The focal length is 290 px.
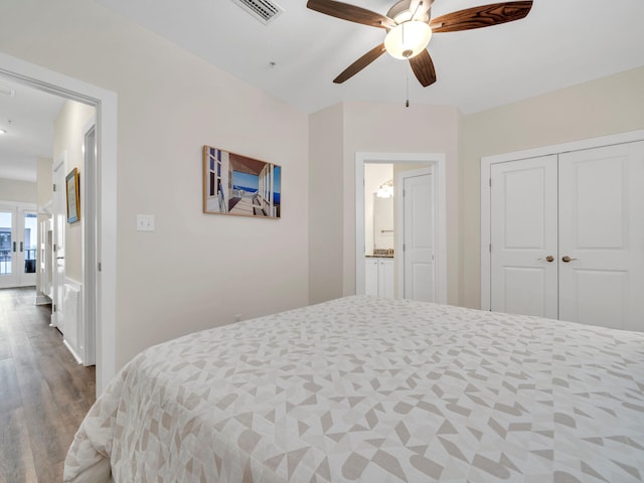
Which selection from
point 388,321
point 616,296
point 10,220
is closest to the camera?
point 388,321

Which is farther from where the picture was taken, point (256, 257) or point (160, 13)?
point (256, 257)

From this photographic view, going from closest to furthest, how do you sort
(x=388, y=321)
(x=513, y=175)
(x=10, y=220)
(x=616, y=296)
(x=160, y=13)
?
1. (x=388, y=321)
2. (x=160, y=13)
3. (x=616, y=296)
4. (x=513, y=175)
5. (x=10, y=220)

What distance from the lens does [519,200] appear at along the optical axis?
9.66ft

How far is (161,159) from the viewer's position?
2062 mm

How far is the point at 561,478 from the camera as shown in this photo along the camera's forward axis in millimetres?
445

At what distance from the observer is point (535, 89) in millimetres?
2717

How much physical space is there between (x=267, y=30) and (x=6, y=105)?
333 centimetres

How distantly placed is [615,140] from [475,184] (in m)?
1.12

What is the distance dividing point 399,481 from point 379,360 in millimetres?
459

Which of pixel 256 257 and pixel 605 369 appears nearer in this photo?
pixel 605 369

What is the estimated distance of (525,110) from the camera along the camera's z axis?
2.88m

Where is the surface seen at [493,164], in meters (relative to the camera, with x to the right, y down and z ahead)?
(1.84, -0.83, 3.08)

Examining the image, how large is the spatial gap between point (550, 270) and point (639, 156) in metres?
1.15

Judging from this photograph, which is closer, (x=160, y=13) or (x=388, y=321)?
(x=388, y=321)

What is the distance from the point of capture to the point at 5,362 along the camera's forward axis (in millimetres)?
2498

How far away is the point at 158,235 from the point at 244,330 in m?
1.25

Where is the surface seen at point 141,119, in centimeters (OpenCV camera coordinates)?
(-124, -84, 197)

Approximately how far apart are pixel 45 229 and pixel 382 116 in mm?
6394

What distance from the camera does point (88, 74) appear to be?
1747 millimetres

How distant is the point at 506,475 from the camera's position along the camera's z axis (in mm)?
456

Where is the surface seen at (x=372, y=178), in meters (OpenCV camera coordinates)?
(0.98, -1.21, 5.51)

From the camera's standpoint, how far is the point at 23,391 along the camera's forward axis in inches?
80.1
